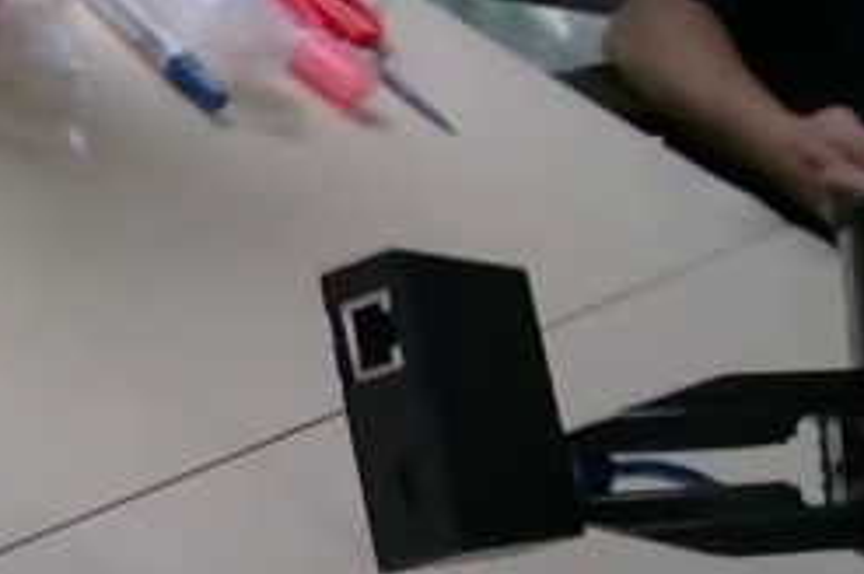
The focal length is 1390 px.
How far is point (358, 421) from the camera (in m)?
0.244
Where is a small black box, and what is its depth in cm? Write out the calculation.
Location: (438, 337)
Edges: (423, 256), (483, 551)
Size in pixels = √((483 - 423)² + (551 - 256)²) = 301 px
True size ≈ 5.1 cm
Distance = focal length · true size / size in pixels = 1390 · 5.1 / 301 = 23.6 cm
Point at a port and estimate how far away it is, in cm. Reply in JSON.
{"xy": [369, 320], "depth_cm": 23.6}
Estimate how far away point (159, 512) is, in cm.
34.5
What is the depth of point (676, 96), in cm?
93.7
